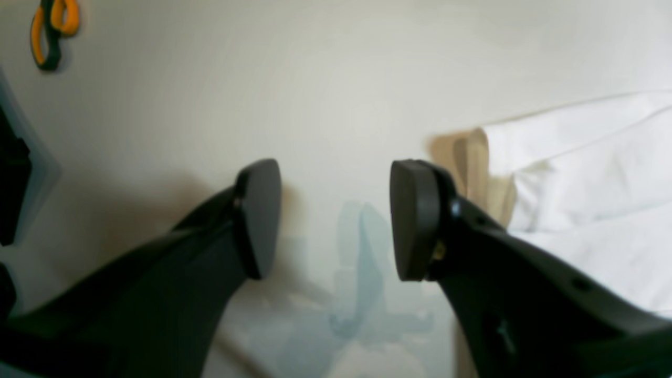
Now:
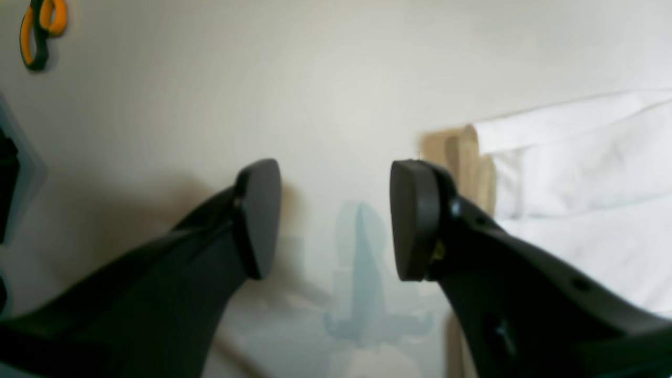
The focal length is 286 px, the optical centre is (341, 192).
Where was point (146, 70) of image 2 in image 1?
[156, 70]
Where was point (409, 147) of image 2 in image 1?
[418, 150]
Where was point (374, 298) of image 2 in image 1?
[381, 299]
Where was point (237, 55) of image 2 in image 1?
[246, 57]
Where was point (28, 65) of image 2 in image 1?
[40, 65]
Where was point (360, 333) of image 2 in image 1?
[367, 333]
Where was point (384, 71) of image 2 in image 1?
[393, 74]
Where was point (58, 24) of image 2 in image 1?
[70, 25]
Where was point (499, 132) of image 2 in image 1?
[509, 135]
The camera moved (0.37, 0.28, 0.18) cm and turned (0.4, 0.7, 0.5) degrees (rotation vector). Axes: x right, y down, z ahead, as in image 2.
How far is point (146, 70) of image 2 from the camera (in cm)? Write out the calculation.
Same point in image 1: (156, 70)
Lens distortion: small
With the camera's turn undone = (156, 70) rotated by (-0.4, -0.7, -0.5) degrees = (151, 73)
Disparity in x = 151 - 146 = 5 px, too small to triangulate
Estimated depth ≈ 26.9 cm
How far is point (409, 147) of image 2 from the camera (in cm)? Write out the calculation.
Same point in image 1: (418, 150)
Lens distortion: small
With the camera's turn undone = (418, 150) rotated by (-0.4, -0.7, -0.5) degrees = (414, 152)
Disparity in x = 414 - 409 = 5 px, too small to triangulate
Estimated depth ≈ 19.9 cm
